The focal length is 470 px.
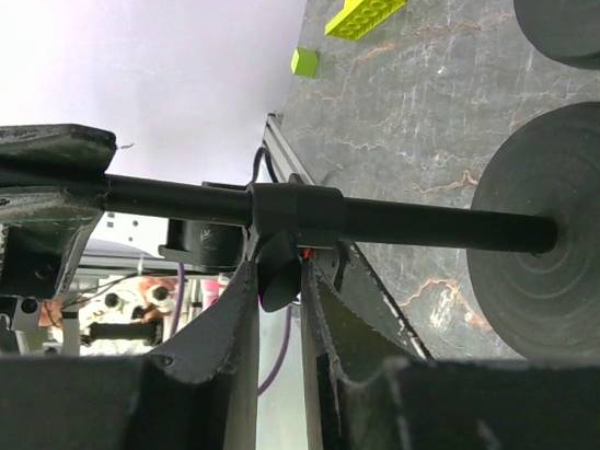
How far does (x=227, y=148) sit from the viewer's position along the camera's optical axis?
77.6cm

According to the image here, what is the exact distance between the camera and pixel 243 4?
2.198 ft

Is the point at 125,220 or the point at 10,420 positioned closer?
the point at 10,420

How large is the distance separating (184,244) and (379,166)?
197 mm

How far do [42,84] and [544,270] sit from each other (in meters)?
0.699

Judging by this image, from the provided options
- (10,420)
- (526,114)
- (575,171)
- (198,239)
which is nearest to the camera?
(10,420)

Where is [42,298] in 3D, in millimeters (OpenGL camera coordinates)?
(-101, -29, -182)

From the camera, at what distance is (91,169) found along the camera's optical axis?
0.449 feet

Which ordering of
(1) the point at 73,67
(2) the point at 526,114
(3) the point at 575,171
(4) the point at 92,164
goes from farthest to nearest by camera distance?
(1) the point at 73,67 → (2) the point at 526,114 → (3) the point at 575,171 → (4) the point at 92,164

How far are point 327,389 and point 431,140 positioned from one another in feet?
0.935

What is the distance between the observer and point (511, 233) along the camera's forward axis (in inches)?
7.61

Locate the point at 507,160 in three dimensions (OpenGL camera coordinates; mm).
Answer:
(99, 31, -228)

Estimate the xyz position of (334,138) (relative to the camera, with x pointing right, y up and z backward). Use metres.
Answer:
(0.035, 0.090, -0.490)

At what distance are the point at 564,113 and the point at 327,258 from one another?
0.275m

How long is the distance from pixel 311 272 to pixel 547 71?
0.178m

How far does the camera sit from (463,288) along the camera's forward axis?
0.919 feet

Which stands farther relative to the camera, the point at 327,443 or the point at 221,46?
the point at 221,46

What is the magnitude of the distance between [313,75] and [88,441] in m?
0.572

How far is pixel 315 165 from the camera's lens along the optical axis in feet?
1.763

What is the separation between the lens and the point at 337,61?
0.498 meters

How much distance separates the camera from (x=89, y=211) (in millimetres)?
139

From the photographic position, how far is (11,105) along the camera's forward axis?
2.197 feet

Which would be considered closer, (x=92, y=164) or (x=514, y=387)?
(x=514, y=387)
